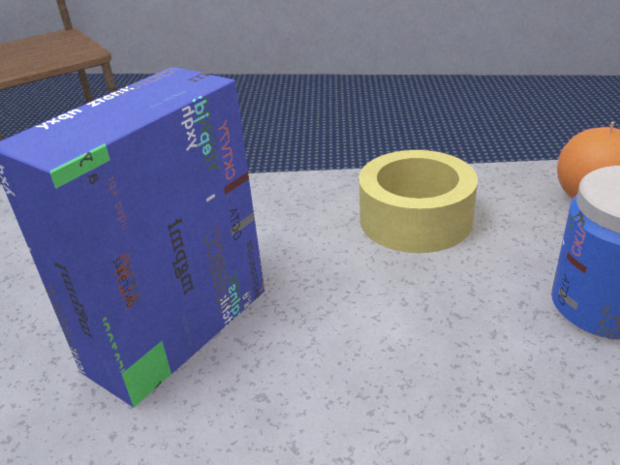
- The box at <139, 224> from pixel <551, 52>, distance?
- 271.0 centimetres
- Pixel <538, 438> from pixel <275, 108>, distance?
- 235.3 centimetres
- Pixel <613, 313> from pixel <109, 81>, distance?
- 183.8 centimetres
